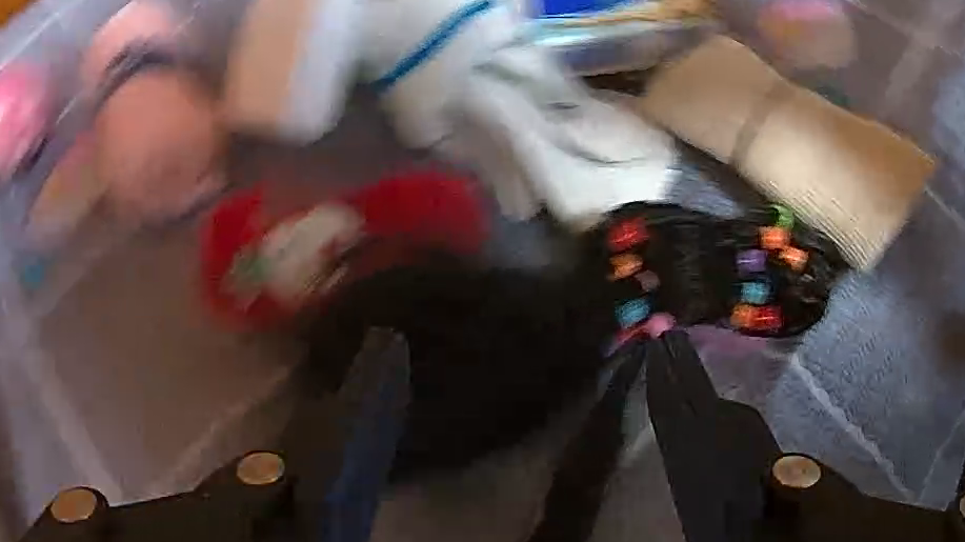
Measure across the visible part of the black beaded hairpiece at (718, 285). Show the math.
Real span ~ 3.4 cm
Endpoints: (718, 326), (719, 214)
Span in the image = sqrt((719 - 718)**2 + (326 - 214)**2) = 112 px
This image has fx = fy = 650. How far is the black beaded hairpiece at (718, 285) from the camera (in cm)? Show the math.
Distance from the camera = focal length * real span / span in the image = 650 * 3.4 / 112 = 19.7 cm
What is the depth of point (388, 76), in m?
0.22
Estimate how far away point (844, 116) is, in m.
0.22
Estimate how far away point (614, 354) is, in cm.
18.4
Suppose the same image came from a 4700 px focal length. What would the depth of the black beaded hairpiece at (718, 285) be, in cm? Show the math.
Distance from the camera = focal length * real span / span in the image = 4700 * 3.4 / 112 = 142.7 cm
